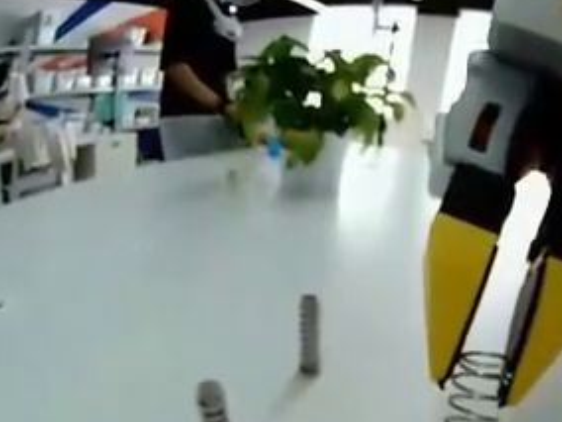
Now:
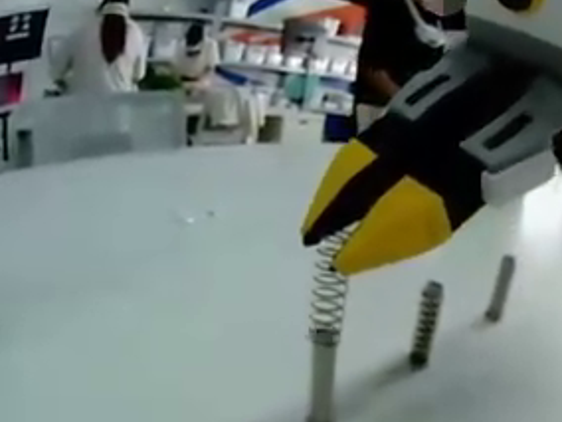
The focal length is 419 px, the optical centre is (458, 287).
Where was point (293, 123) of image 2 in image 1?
[106, 149]
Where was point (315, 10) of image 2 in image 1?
[121, 22]
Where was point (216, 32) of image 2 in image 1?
[25, 64]
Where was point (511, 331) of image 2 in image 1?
[334, 383]
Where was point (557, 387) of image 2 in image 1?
out of view
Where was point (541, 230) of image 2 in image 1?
[358, 224]
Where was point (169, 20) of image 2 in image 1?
out of view
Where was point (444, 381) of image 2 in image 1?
out of view
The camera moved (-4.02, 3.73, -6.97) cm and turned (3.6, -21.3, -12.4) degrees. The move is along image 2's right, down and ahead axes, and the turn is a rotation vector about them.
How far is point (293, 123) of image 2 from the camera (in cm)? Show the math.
Match in image 1: (106, 149)
Lens distortion: too large to triangulate
Depth ~ 281.6 cm
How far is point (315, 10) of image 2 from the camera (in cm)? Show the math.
Match in image 1: (121, 22)
Lens distortion: too large to triangulate
Depth ~ 418.4 cm
